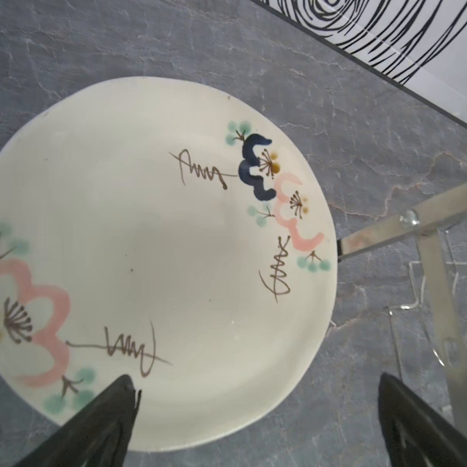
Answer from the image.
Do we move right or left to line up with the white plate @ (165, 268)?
Left
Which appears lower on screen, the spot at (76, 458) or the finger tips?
The spot at (76, 458)
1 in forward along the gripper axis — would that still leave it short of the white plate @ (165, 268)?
Yes
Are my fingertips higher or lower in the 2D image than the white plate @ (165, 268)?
Lower
